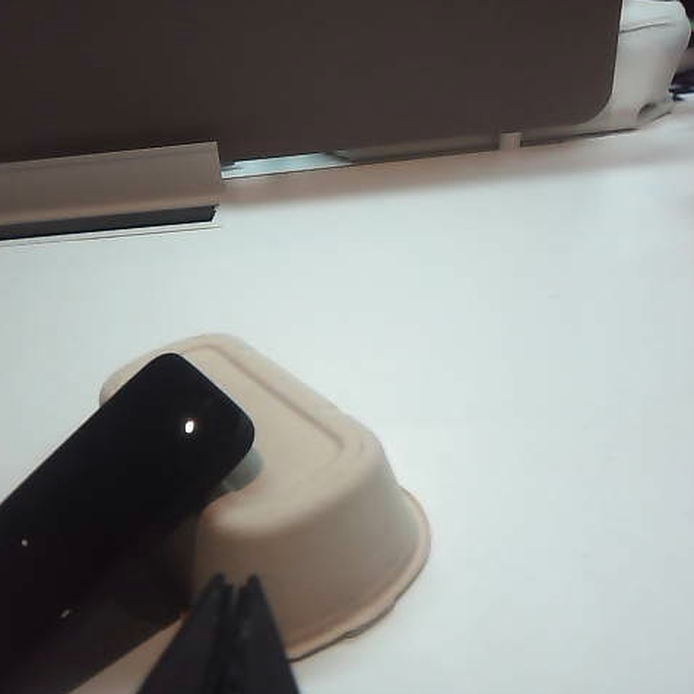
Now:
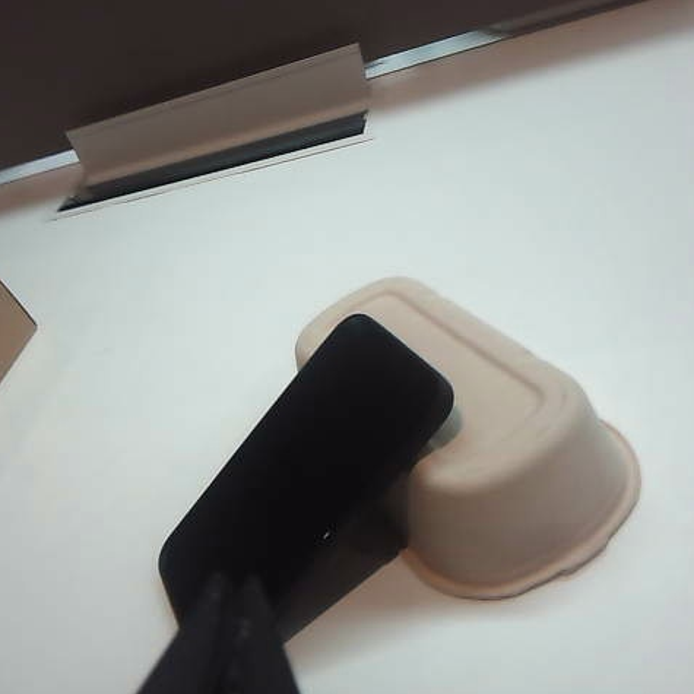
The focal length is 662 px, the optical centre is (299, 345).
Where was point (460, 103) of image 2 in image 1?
[304, 209]
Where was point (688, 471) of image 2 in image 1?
[475, 536]
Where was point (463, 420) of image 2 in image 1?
[263, 465]
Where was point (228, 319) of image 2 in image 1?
[36, 372]
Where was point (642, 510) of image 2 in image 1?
[429, 572]
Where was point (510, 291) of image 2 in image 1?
[329, 367]
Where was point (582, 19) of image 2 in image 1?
[414, 160]
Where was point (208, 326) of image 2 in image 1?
[11, 377]
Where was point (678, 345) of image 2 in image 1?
[473, 424]
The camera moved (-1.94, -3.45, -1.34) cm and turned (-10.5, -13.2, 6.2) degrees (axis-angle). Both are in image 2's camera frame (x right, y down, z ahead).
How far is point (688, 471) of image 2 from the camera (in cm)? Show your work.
Same point in image 1: (475, 536)
Lens distortion: small
With the camera's turn undone = (475, 536) rotated by (10.5, 13.2, -6.2) degrees = (658, 392)
Disparity in y = 392 - 471 = -79 px
Pixels from centre = 392 - 345 = 47 px
Depth = (focal length * move down - pixels from centre * move ahead) / disparity = (662 * (-3.45) - 47 * (-1.34)) / (-79) = (-2283.9 - (-62.98)) / (-79) = -2220.92 / (-79) = 28.1 cm
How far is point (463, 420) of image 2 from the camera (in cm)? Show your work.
Same point in image 1: (263, 465)
Lens distortion: small
With the camera's turn undone = (263, 465) rotated by (10.5, 13.2, -6.2) degrees = (423, 338)
Disparity in y = 338 - 420 = -82 px
Pixels from centre = 338 - 345 = -7 px
Depth = (focal length * move down - pixels from centre * move ahead) / disparity = (662 * (-3.45) - (-7) * (-1.34)) / (-82) = (-2283.9 - 9.38) / (-82) = -2293.28 / (-82) = 28.0 cm
